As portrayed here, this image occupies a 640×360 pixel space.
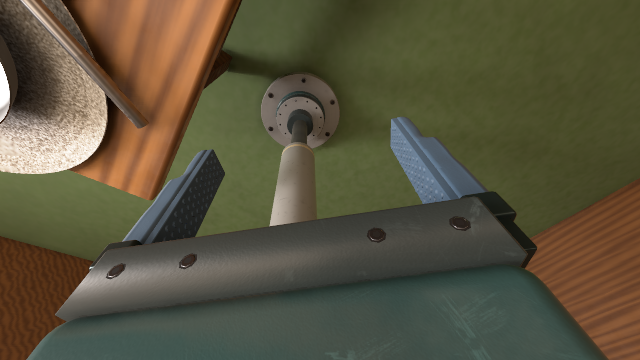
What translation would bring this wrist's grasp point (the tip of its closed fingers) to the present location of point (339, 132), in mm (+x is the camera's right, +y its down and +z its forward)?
(115, -232, 1103)

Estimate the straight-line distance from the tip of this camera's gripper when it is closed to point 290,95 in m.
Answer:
0.98

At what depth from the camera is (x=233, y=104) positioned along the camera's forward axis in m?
1.14

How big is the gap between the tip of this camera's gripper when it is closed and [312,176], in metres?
0.54

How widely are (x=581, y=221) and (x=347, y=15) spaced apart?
2116mm

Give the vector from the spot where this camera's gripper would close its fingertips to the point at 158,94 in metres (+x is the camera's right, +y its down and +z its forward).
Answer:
(-0.258, -0.122, 0.241)

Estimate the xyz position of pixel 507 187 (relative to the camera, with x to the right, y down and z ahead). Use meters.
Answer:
(1.224, 0.049, 1.538)

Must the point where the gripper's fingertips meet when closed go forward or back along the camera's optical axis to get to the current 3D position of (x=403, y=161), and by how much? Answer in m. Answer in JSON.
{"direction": "back", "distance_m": 0.022}

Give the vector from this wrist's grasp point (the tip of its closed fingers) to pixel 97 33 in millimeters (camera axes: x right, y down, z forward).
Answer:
(-309, -190, 187)

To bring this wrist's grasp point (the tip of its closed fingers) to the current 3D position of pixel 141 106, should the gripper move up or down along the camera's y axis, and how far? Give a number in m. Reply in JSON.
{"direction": "up", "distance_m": 0.105}

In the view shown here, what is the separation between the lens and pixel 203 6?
325 mm

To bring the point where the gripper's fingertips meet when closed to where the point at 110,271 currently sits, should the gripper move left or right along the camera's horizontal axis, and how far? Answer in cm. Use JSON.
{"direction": "left", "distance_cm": 4.6}

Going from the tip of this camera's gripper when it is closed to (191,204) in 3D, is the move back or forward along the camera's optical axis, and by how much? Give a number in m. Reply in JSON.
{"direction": "back", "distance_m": 0.033}

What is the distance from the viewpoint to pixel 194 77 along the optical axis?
37.9 cm

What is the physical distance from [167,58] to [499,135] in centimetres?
155.0

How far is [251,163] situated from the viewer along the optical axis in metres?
1.35

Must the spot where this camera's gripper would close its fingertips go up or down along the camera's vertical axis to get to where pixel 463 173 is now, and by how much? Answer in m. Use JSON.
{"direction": "down", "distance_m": 0.018}

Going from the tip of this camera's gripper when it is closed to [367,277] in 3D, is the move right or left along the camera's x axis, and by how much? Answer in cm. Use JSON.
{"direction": "right", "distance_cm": 2.1}

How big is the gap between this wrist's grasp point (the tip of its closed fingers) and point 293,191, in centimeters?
44.7

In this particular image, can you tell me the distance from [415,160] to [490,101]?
4.609 feet
